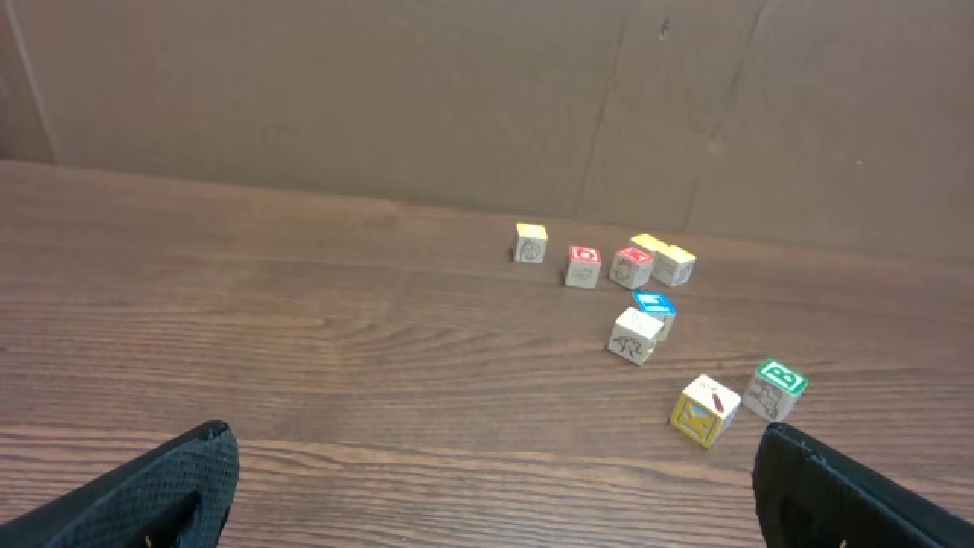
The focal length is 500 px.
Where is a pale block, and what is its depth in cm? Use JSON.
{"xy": [583, 268], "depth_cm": 47.5}
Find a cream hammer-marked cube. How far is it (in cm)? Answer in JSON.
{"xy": [636, 328], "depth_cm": 38.6}
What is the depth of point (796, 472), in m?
0.076
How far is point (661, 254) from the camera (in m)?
0.508
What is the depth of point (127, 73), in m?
0.547
